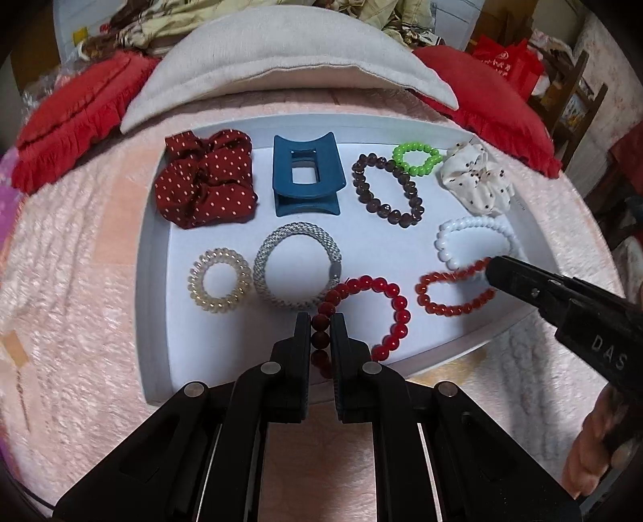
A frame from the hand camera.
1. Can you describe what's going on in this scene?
A black gripper reaches over a white tray holding bead bracelets, scrunchies and a hair claw clip. The tray sits on a pale pink quilted cover, with red and white cushions behind it. A person's hand is partly visible at the right edge.
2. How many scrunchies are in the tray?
Two
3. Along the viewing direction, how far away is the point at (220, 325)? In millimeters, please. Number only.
137
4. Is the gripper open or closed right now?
Mostly closed, with a narrow gap
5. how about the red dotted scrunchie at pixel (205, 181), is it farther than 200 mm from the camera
no
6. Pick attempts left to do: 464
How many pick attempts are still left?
464 pick attempts
